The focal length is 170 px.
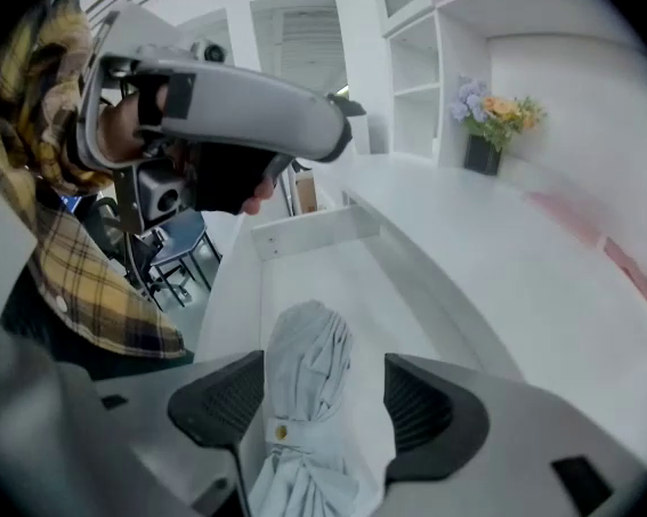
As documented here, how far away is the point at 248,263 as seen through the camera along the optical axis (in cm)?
26.8

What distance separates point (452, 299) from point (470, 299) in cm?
1.7

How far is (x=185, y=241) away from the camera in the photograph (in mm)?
945

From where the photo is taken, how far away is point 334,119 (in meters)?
0.067

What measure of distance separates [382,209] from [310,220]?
0.505 feet

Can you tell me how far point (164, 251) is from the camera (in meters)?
0.897

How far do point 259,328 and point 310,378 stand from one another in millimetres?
149

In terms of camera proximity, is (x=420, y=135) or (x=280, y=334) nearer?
(x=280, y=334)

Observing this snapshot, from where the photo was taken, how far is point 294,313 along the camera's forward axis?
15.5cm

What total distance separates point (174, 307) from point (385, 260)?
1.620 meters

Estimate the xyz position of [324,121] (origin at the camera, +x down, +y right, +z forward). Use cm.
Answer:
(-6.2, 0.1, 6.6)

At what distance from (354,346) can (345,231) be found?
24.2 centimetres

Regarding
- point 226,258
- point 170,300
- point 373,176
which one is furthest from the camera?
point 170,300

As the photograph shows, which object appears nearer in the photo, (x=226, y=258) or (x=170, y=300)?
(x=226, y=258)

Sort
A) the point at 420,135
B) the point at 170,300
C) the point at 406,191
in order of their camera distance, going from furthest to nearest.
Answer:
1. the point at 170,300
2. the point at 420,135
3. the point at 406,191

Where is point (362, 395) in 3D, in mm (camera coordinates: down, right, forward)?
(154, 44, 160)

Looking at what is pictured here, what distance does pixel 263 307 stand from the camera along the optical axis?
0.273 metres

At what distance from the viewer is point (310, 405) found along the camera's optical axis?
0.365ft

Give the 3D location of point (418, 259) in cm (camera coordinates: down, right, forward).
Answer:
(0.1, 9.9, 16.6)

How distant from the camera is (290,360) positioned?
0.125m

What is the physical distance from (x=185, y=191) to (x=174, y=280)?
5.993ft

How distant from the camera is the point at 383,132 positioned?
0.972 metres

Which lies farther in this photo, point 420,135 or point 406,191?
point 420,135
